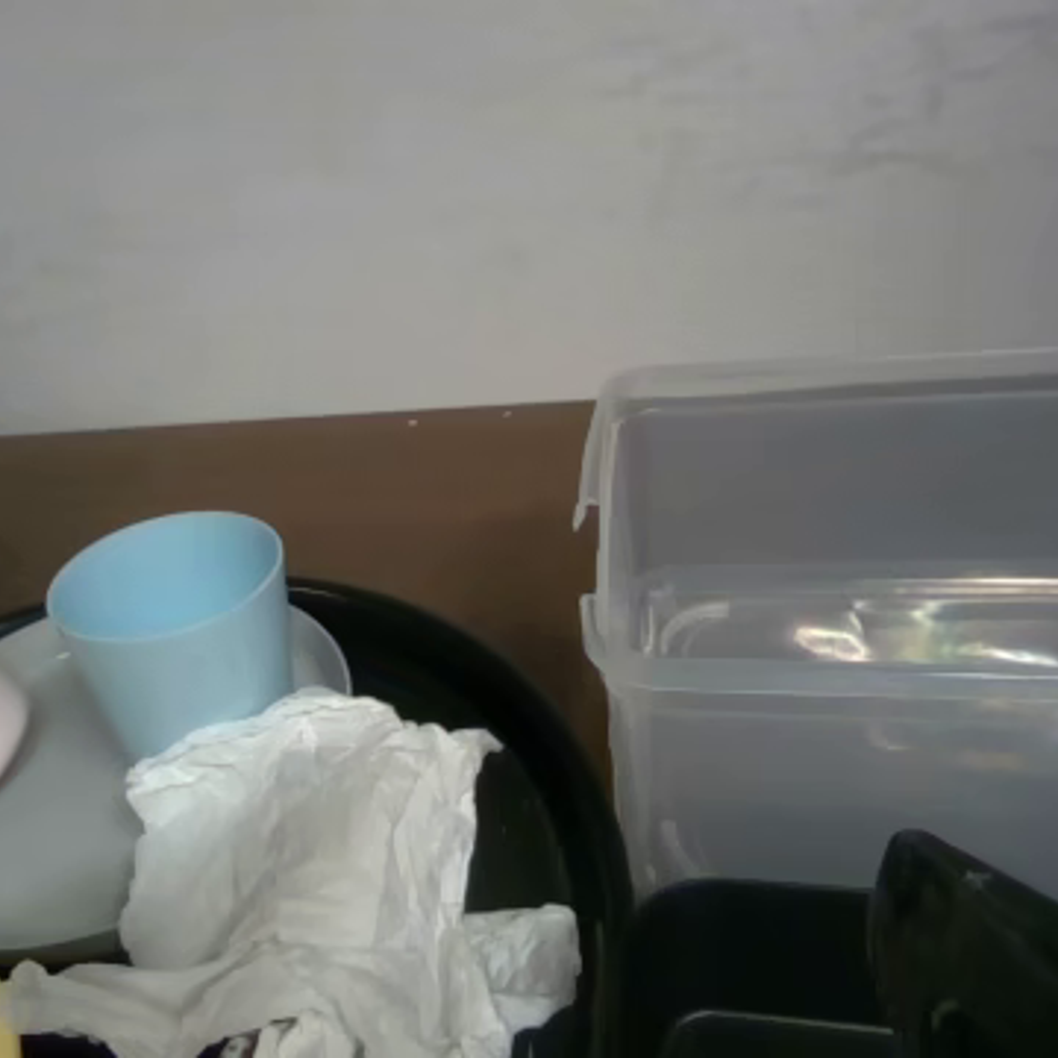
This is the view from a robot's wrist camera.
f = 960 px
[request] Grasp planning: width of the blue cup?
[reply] approx. 70 mm
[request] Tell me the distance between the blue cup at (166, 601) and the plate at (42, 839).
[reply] approx. 94 mm
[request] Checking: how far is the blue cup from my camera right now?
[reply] approx. 345 mm
